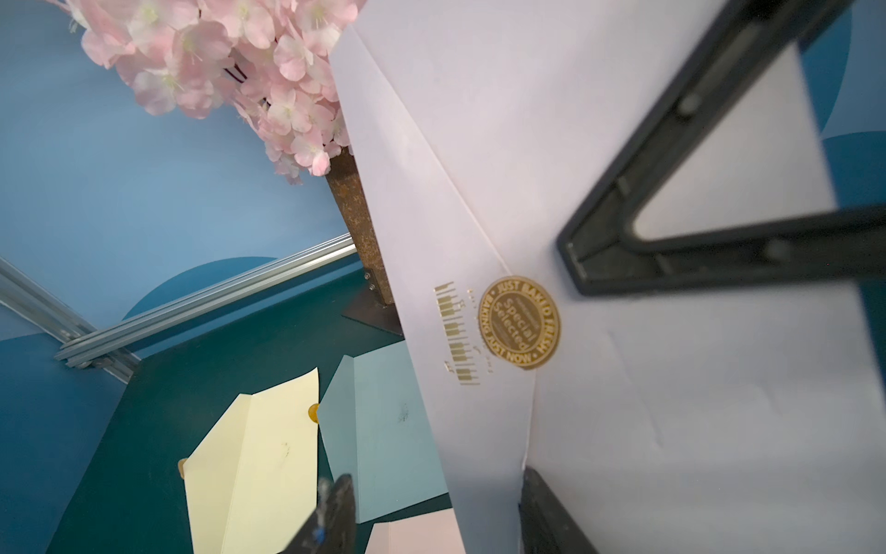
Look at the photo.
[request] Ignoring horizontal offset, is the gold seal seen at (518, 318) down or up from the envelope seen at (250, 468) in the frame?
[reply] up
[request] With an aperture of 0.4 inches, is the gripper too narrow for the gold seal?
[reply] Yes.
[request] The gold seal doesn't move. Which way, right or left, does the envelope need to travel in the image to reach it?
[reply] right
